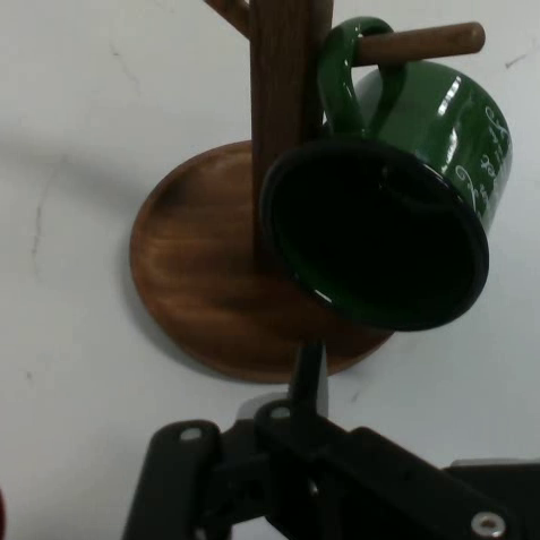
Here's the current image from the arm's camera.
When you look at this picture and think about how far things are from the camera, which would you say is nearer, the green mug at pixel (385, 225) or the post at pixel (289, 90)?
The post, I think.
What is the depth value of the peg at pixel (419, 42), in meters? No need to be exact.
That's 0.22 m.
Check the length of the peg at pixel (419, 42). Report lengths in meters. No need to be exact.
It measures roughly 0.04 m.
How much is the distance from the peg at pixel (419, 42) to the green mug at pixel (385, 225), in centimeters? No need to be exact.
About 11 cm.
